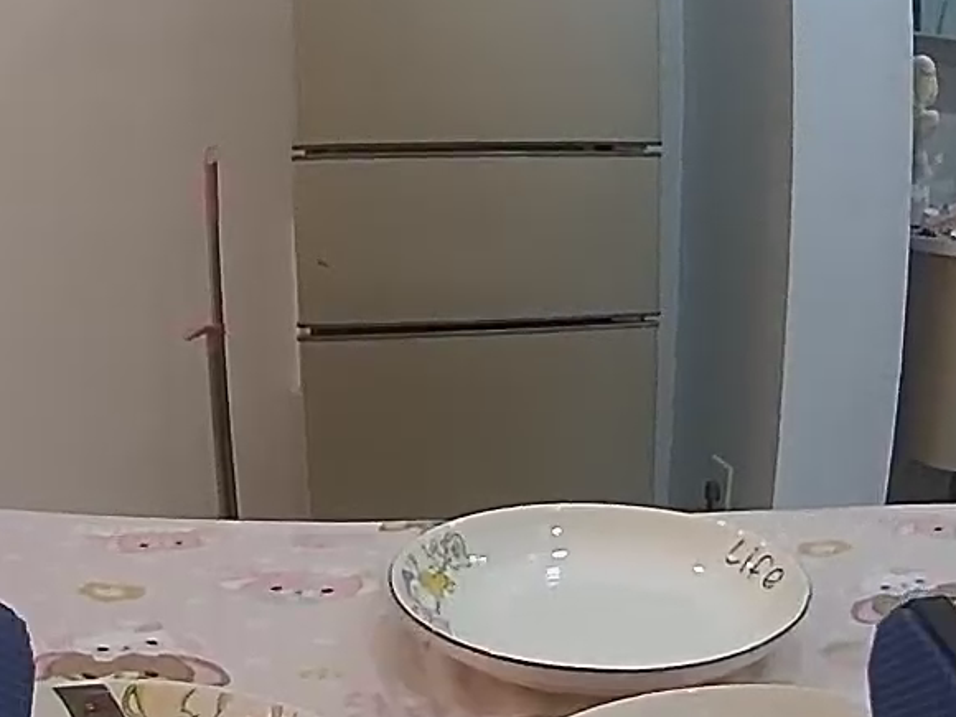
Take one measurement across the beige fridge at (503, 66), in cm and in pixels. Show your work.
Physical size ~ 51.2 cm
Edges: (297, 66), (660, 66)
Size in the image = 660 - 297 = 363 px
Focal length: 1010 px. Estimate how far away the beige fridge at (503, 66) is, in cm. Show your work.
Distance from the camera = focal length * physical size / size in the image = 1010 * 51.2 / 363 = 142.5 cm
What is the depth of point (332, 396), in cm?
139.7
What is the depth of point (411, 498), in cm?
143.8
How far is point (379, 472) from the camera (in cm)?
142.5
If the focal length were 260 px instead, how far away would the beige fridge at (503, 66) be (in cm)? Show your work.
Distance from the camera = focal length * physical size / size in the image = 260 * 51.2 / 363 = 36.7 cm
